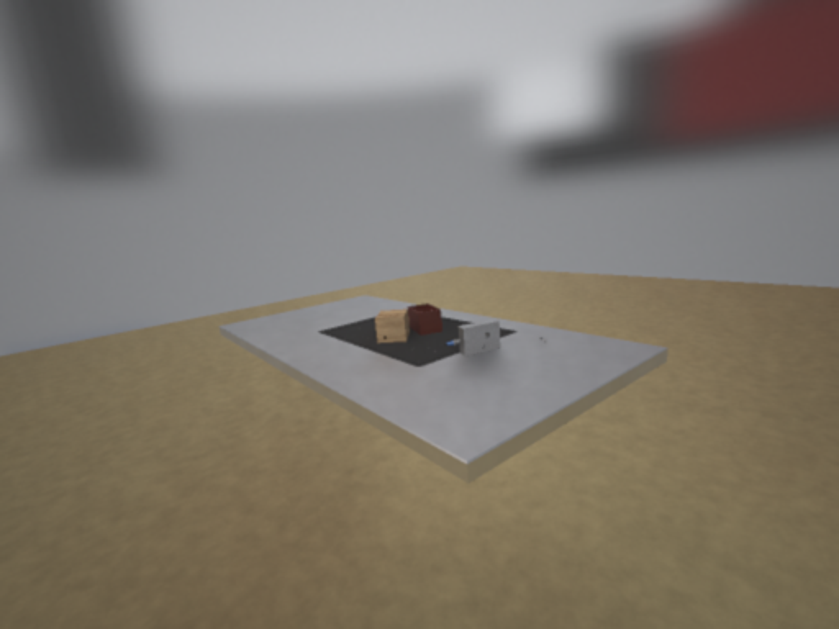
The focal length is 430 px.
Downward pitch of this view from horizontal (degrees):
13
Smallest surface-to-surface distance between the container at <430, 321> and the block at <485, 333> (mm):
174
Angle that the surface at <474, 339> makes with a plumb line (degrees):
1
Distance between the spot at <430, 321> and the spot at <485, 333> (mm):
187
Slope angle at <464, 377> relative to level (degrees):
0
